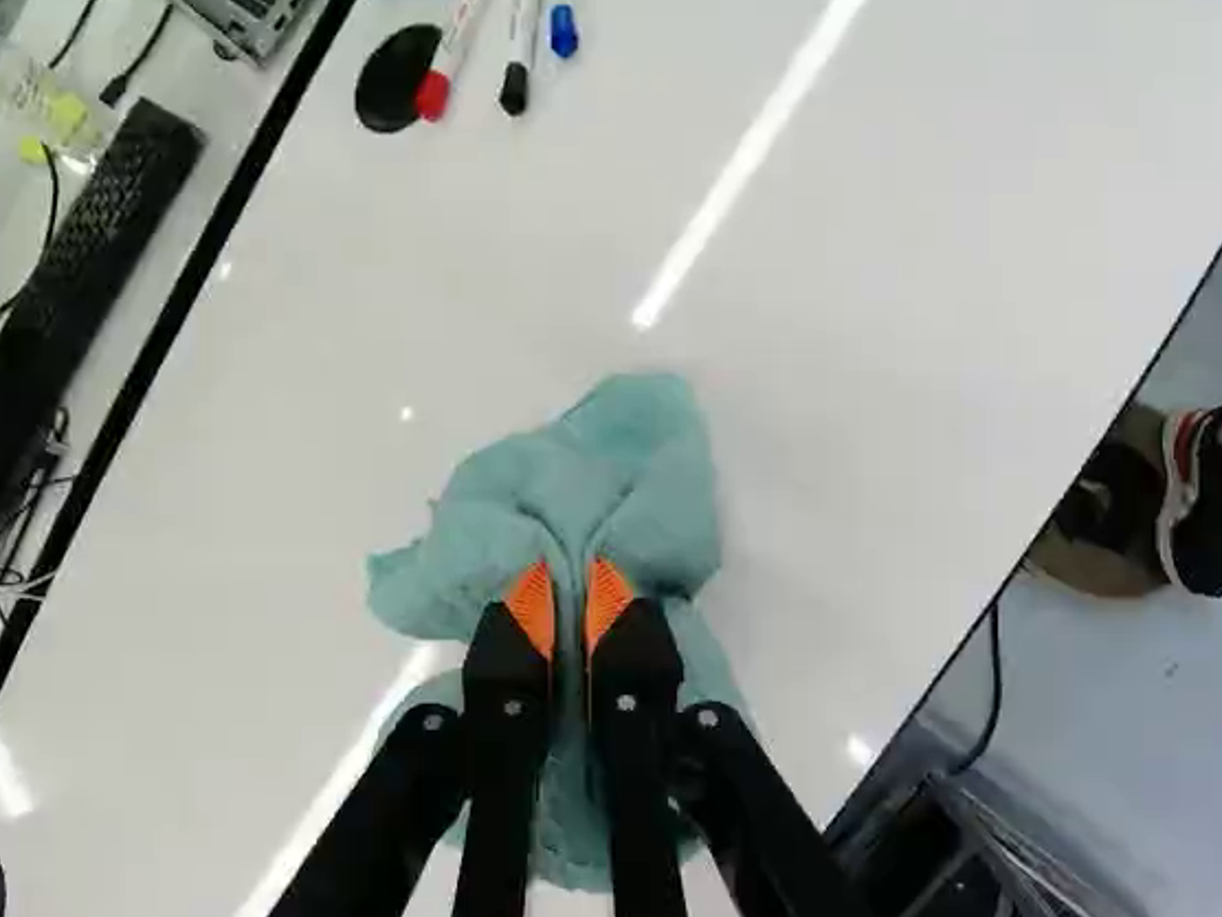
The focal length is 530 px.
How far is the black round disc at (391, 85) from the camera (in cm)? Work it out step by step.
Real size ≈ 8.9 cm
Opposite edges: (377, 133), (409, 25)
Size in the image = √((409 − 377)² + (133 − 25)²) = 113 px
Depth = focal length × real size ÷ size in the image = 530 × 8.9 ÷ 113 = 41.7 cm
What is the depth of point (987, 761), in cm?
83.5
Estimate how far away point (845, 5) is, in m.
0.288
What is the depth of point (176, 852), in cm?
38.3
